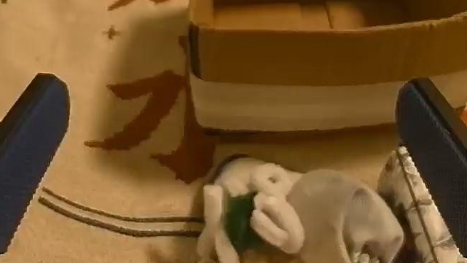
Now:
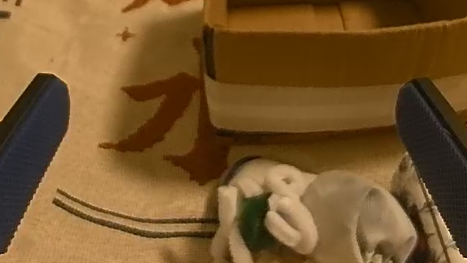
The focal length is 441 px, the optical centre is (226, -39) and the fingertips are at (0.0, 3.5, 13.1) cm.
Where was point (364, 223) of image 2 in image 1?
[350, 222]
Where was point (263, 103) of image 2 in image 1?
[249, 102]
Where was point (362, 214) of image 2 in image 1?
[349, 214]
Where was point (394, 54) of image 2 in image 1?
[380, 53]
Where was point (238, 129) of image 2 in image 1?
[224, 127]
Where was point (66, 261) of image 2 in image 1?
[52, 260]
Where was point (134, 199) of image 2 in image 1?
[120, 197]
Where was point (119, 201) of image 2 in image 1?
[106, 200]
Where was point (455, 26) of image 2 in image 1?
[442, 25]
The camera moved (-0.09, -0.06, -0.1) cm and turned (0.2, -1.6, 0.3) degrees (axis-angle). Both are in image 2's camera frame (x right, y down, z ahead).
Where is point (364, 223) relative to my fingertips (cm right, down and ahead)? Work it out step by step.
Same point in image 1: (350, 222)
Lens distortion: too large to triangulate
Depth by eye ≈ 18.7 cm
Right of the camera ≈ 7.0 cm
Down from the camera ≈ 13.3 cm
From the fingertips = (right, down, depth) - fingertips = (7.0, 13.3, 18.7) - (0.0, 3.5, 13.1) = (7.0, 9.8, 5.6) cm
Would the fingertips close on that exact spot? no
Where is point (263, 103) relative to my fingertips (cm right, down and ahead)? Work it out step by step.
Same point in image 1: (249, 102)
Lens distortion: small
Corrected for the turn = (249, 102) rotated by (-0.2, 1.6, -0.3) degrees = (262, 104)
Parallax in x = 262 - 263 = -1 px, too small to triangulate
Depth by eye ≈ 27.3 cm
Right of the camera ≈ 2.4 cm
Down from the camera ≈ 9.2 cm
From the fingertips = (right, down, depth) - fingertips = (2.4, 9.2, 27.3) - (0.0, 3.5, 13.1) = (2.4, 5.7, 14.2) cm
Would the fingertips close on that exact spot? no
